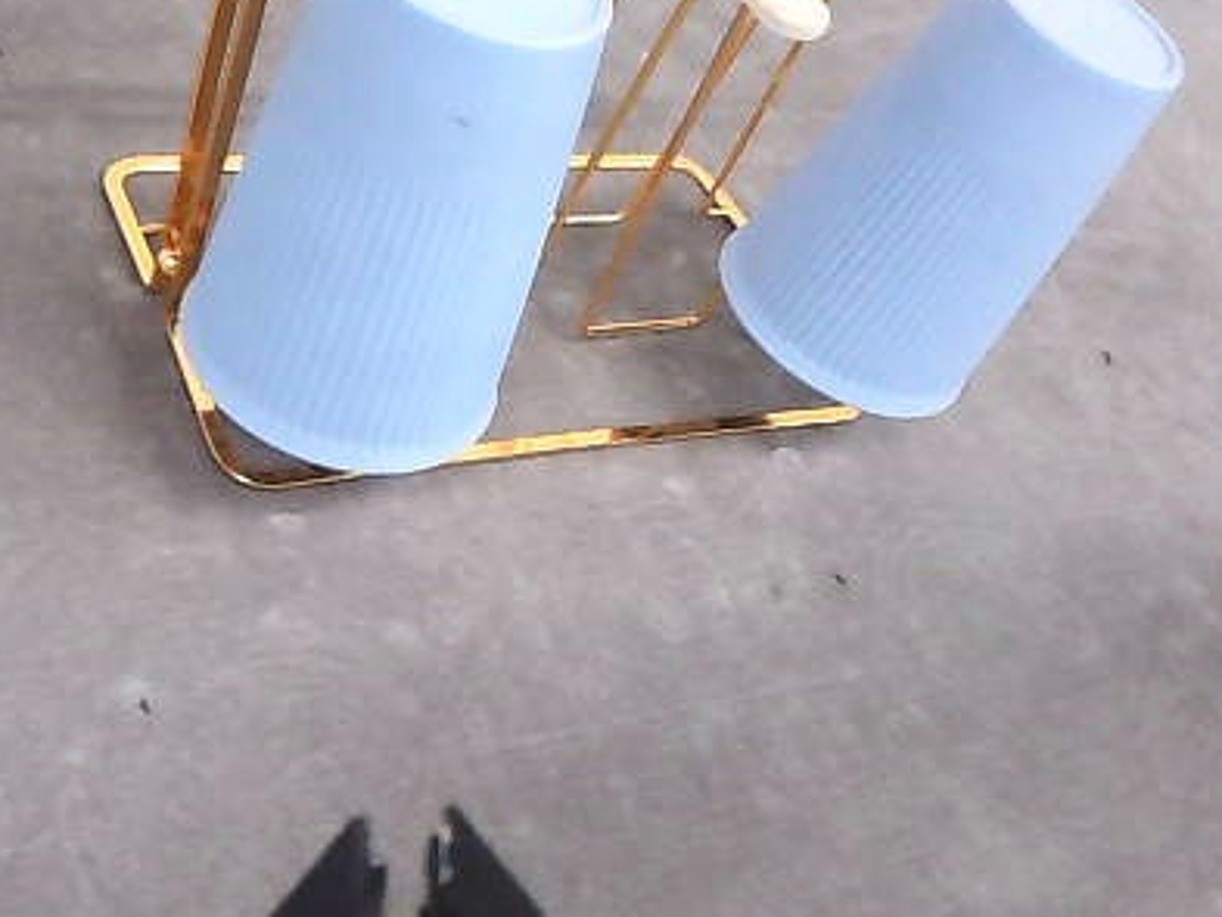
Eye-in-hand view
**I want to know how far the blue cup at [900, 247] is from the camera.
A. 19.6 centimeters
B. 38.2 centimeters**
B

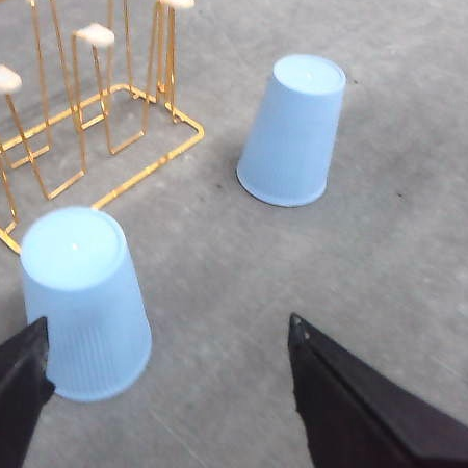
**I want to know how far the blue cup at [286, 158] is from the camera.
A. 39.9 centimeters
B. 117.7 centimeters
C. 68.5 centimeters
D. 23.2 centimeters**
A

